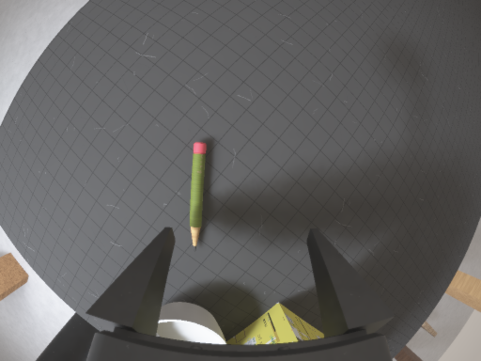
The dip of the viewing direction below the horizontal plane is 82°.
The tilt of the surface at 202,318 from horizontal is 78°.
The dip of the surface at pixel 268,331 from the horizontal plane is 90°.
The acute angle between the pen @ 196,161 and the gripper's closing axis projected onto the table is 86°.
